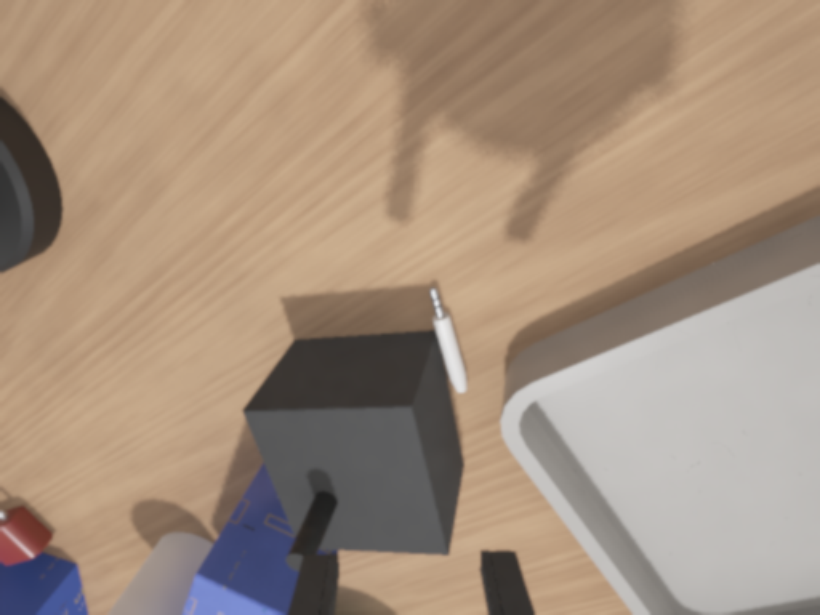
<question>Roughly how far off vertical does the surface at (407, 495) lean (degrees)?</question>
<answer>90</answer>
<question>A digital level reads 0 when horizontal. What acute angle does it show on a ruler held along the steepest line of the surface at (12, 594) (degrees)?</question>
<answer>90</answer>
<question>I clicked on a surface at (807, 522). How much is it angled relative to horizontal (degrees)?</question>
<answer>0</answer>
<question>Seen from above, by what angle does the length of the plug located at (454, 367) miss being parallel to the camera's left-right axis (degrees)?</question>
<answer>74</answer>
